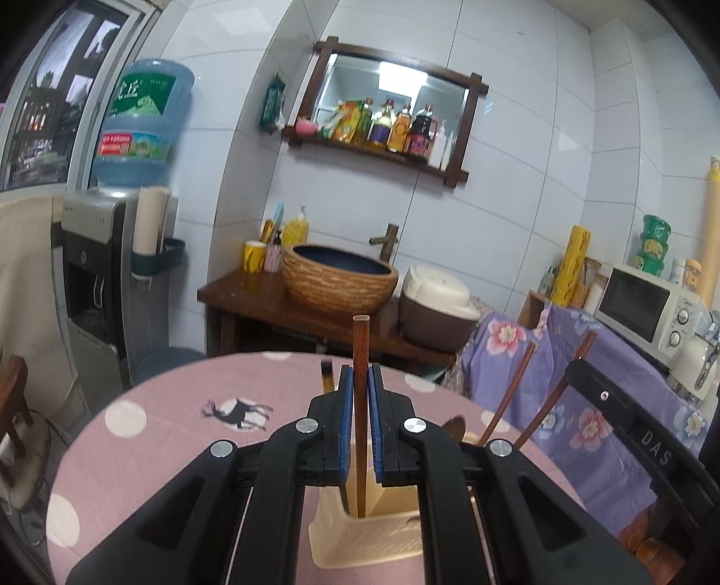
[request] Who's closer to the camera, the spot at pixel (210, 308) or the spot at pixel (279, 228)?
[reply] Pretty sure it's the spot at pixel (210, 308).
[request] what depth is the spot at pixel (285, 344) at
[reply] The camera is 98.3 cm from the spot at pixel (285, 344).
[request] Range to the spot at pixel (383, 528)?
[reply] Roughly 14.1 cm.
